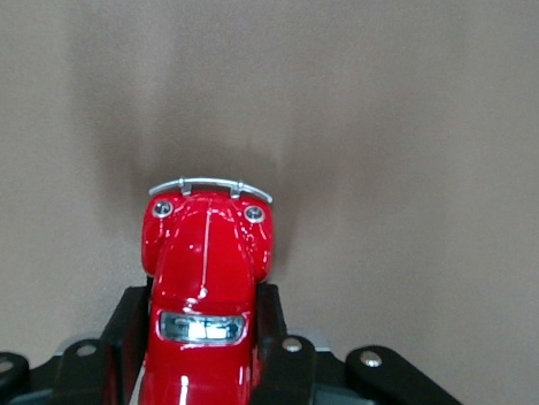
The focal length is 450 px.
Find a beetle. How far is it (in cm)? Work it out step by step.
Location: (207, 226)
Opposite edges: (151, 294), (255, 296)
Size in the image = sqrt((255 - 151)**2 + (296 - 294)**2) = 104 px
Actual size ~ 3.1 cm
Distance from the camera = focal length * actual size / size in the image = 450 * 3.1 / 104 = 13.4 cm
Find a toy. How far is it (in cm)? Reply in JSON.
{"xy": [207, 321], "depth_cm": 12.9}
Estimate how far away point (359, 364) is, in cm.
10.6
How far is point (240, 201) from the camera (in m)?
0.144
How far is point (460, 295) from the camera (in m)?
0.170
